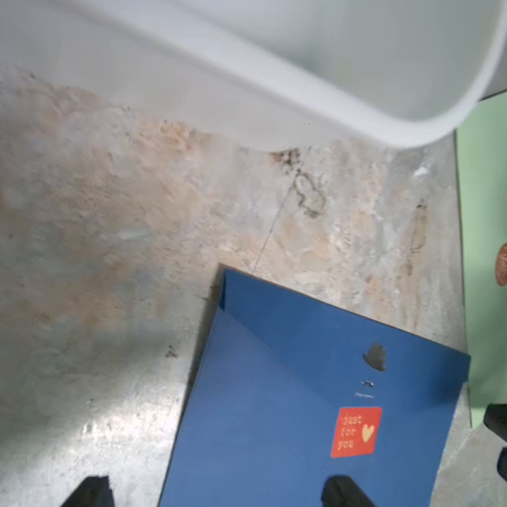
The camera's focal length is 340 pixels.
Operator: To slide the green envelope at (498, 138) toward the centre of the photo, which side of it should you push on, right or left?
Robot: right
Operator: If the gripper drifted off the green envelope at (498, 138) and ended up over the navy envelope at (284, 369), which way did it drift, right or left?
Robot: left
